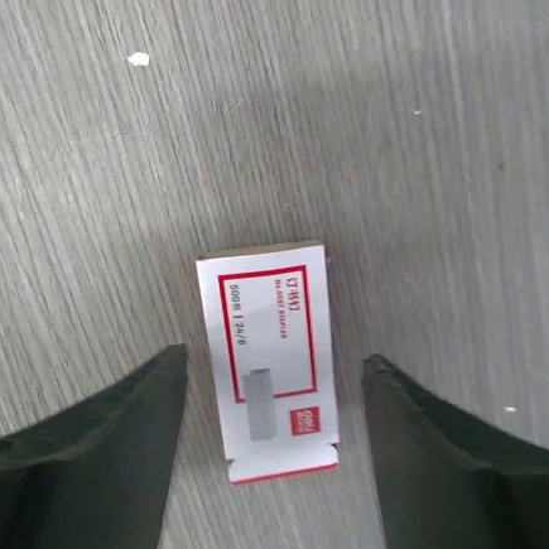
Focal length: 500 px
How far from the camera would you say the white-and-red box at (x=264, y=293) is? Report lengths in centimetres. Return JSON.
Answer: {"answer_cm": 14.8}
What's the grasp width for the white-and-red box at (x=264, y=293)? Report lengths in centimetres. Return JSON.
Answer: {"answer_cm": 3.7}
